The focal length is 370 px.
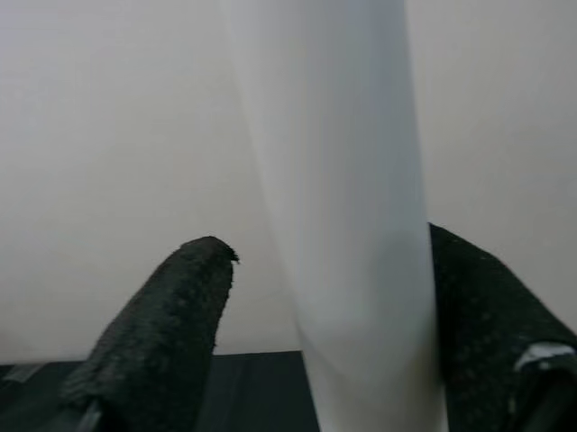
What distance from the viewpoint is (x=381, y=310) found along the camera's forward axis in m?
0.065

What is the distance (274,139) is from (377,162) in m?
0.018

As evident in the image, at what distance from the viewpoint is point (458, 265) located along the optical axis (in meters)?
0.072

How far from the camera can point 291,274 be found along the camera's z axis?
7.1 centimetres

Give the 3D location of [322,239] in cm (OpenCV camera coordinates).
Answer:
(0.5, 0.4, 6.4)

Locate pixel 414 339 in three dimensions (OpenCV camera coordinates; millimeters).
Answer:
(23, 23, 68)

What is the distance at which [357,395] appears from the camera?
2.85 inches

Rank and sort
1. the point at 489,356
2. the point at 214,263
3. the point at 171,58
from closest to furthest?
the point at 489,356
the point at 214,263
the point at 171,58

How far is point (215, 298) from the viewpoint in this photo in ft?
0.259

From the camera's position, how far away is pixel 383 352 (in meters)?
0.067

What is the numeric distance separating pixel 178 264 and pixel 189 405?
2.8 cm

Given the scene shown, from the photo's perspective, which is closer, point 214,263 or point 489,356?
point 489,356

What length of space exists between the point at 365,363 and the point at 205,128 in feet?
1.191

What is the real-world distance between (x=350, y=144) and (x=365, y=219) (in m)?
0.013

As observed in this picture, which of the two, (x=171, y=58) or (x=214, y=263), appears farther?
(x=171, y=58)

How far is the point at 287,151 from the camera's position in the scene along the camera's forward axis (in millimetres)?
62

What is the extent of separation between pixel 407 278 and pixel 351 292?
0.034ft

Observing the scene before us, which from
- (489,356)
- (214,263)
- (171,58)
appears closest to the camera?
(489,356)

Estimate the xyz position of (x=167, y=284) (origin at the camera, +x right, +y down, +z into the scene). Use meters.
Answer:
(-0.024, 0.013, 0.070)

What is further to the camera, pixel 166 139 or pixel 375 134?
pixel 166 139

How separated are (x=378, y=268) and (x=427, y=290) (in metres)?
0.013

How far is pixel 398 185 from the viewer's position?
0.204 ft

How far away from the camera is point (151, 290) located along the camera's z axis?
6.9 centimetres
